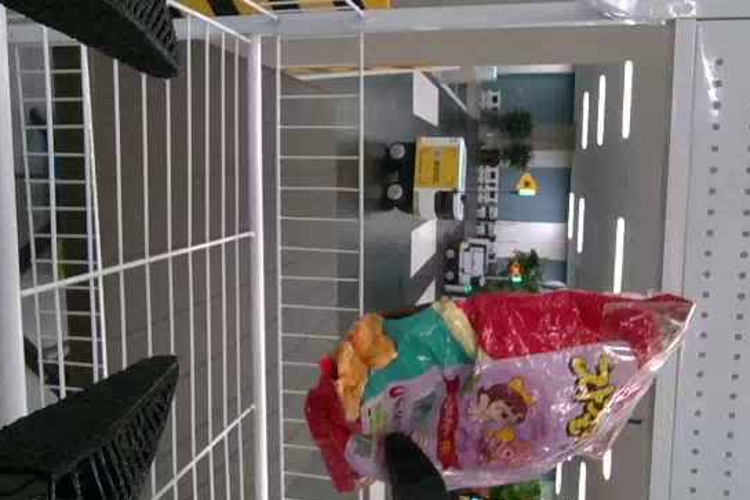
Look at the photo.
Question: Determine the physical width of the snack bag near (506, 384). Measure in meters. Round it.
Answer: 0.12 m.

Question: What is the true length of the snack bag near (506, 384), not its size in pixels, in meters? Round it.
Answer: 0.20 m.

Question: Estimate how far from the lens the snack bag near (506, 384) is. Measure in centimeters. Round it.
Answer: 30 cm.

